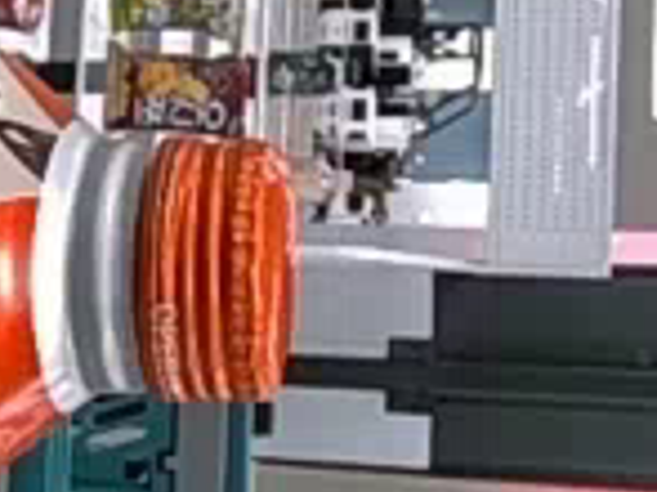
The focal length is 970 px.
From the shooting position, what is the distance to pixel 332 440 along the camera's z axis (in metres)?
2.25

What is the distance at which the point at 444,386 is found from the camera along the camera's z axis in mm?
1448

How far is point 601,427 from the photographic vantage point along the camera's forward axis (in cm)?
149.8

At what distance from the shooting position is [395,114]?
7.46 metres

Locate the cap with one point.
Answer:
(234,270)

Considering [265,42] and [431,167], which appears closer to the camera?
[265,42]

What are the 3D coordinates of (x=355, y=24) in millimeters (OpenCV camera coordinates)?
(188, -1703, 7530)

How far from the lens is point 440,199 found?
7361 millimetres

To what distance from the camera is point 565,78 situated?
5.292ft

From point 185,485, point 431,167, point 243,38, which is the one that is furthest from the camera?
point 431,167

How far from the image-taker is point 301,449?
225.9 centimetres

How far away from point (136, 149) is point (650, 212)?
5.97m

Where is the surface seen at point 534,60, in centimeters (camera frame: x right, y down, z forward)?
(32.9, -30.1, 161.5)

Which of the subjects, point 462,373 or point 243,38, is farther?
point 243,38

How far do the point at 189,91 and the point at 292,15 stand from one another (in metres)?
0.21

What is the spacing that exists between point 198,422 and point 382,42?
7125mm

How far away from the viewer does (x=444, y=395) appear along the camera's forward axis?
1.46 meters

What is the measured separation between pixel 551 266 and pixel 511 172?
0.17m
